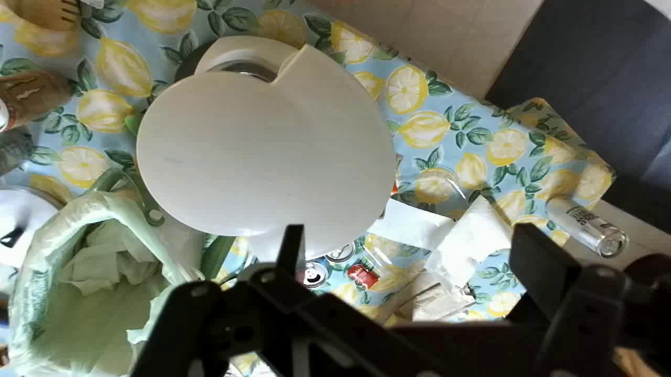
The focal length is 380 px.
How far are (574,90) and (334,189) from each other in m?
1.381

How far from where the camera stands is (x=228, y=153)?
13.27 inches

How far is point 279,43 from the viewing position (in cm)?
56.6

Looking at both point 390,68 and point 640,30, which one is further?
point 640,30

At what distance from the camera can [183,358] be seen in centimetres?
8.3

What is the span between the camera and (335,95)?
33.3cm

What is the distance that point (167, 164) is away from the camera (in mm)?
337

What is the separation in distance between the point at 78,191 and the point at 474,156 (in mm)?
703

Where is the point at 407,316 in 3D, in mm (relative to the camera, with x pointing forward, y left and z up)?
(871, -157, -284)

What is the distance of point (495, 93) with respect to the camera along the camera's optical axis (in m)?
1.363

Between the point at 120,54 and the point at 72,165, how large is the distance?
203mm

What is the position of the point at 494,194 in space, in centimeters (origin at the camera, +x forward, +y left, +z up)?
(77.0, -31.2, -0.6)

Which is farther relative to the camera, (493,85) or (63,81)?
(493,85)

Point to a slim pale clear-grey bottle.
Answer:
[586, 226]

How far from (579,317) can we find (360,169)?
0.283 meters

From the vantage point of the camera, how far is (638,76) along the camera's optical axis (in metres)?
1.390

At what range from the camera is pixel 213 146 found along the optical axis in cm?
33.3

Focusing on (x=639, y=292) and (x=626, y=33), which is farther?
(x=626, y=33)
